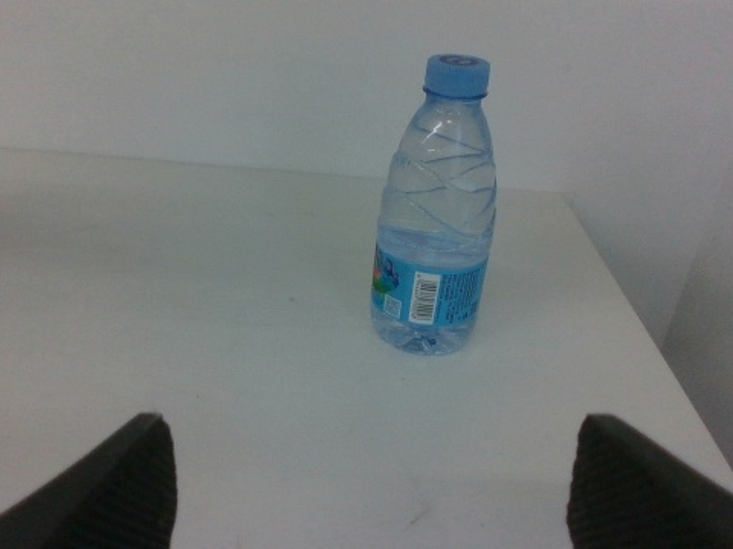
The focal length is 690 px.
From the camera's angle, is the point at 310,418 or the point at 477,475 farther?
the point at 310,418

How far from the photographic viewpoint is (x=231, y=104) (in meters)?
0.610

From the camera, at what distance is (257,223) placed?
1.772 feet

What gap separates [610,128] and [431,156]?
12.93 inches

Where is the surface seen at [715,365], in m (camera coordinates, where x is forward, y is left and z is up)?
(0.645, -0.317, -0.083)

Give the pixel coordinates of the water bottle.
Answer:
(432, 215)

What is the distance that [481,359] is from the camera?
0.420m

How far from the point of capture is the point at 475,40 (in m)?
0.585

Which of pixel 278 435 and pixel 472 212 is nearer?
pixel 278 435

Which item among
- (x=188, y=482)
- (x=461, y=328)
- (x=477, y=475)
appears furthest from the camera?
(x=461, y=328)

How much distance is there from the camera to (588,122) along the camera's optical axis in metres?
0.624

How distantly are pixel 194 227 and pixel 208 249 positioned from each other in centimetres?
3.5

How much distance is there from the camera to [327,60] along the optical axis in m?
0.592

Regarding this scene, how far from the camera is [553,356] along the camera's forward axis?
1.413ft

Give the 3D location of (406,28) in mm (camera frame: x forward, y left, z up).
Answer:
(580, -34, 206)

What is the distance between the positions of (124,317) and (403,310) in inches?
6.65

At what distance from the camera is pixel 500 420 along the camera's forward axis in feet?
1.228
